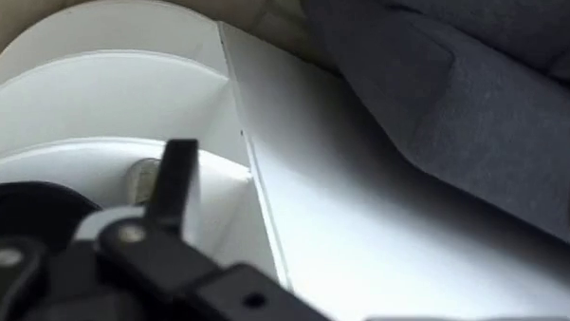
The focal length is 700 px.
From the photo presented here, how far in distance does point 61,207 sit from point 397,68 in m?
0.35

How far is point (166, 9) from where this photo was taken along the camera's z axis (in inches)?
41.15

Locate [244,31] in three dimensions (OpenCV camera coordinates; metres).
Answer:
(-0.069, -0.216, 1.152)

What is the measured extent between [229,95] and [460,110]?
0.31 meters

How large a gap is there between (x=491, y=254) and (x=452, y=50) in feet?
0.85

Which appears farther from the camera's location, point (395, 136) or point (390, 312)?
point (395, 136)

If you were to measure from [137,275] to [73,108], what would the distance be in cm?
77.9

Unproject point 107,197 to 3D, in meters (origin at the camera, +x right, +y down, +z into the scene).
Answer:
(-0.159, 0.032, 0.624)

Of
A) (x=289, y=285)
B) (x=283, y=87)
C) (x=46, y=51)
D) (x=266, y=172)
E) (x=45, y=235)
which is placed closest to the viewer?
(x=289, y=285)

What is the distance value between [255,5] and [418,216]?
0.53 m

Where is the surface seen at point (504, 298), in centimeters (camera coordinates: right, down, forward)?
(21.0, 13.1, 69.9)

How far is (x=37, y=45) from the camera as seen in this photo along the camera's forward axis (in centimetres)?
92.5

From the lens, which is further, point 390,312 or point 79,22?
point 79,22

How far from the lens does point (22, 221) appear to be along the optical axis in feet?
1.93

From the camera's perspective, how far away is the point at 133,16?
0.98 meters

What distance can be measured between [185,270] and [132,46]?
2.614 feet

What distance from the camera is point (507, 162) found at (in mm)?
637

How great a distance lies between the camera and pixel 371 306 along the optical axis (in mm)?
546

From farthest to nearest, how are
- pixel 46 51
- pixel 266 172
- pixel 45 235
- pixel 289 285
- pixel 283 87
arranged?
pixel 283 87
pixel 46 51
pixel 266 172
pixel 45 235
pixel 289 285

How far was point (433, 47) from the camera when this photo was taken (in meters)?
0.66

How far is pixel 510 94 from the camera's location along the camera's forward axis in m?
0.63

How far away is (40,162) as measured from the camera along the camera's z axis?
1.955ft

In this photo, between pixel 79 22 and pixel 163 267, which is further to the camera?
pixel 79 22
